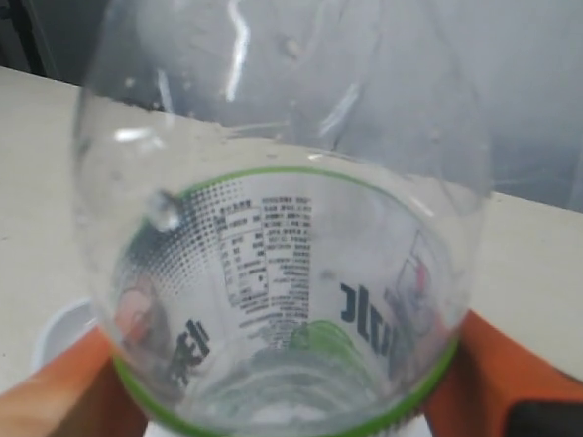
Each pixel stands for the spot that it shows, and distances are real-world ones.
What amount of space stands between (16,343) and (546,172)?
388 millimetres

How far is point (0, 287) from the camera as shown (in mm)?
325

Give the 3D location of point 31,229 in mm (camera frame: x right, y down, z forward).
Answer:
(-202, 8, 380)

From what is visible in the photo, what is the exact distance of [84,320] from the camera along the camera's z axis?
28.7cm

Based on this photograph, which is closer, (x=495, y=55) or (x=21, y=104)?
(x=495, y=55)

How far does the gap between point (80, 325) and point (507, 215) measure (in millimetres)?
283

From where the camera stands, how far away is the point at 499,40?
0.355 m

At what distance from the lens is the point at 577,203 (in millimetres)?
387

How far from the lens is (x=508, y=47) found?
1.163ft

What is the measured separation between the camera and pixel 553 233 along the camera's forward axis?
1.060 feet

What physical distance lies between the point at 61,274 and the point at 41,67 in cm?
66.9

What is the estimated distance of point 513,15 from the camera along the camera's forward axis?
340mm

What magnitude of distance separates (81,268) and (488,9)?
33.8 centimetres

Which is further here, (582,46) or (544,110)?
(544,110)

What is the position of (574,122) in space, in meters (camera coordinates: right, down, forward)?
(0.204, -0.070, 0.357)

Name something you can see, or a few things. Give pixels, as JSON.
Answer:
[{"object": "bottle", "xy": [283, 254]}]

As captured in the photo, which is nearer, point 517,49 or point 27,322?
point 27,322

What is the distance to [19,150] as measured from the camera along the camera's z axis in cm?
50.6
